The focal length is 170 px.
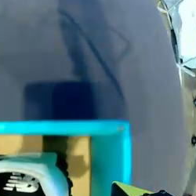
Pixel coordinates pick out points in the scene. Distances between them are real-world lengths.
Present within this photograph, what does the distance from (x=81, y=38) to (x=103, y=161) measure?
240mm

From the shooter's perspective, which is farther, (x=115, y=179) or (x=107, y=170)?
(x=107, y=170)

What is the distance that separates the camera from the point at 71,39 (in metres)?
0.320

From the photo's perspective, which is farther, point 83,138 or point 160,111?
point 160,111

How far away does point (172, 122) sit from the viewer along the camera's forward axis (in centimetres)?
34.8

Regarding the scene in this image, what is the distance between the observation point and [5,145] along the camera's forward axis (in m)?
0.239

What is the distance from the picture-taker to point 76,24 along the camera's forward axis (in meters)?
0.332

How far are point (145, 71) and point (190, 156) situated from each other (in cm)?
130.1

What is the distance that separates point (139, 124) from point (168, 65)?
0.169 metres

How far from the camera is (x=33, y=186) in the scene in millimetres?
200

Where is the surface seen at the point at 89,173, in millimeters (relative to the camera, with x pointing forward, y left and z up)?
(271, 10, -132)

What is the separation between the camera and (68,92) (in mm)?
295

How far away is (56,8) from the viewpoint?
0.330 meters

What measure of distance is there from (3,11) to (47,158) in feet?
1.085

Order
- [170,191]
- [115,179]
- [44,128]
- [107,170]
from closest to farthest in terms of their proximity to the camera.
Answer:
1. [44,128]
2. [115,179]
3. [107,170]
4. [170,191]

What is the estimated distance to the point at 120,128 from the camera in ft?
0.515

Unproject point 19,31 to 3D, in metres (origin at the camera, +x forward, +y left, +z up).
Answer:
(0.296, 0.150, 0.142)

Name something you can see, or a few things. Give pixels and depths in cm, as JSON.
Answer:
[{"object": "shoebox", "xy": [0, 130], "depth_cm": 12.9}]
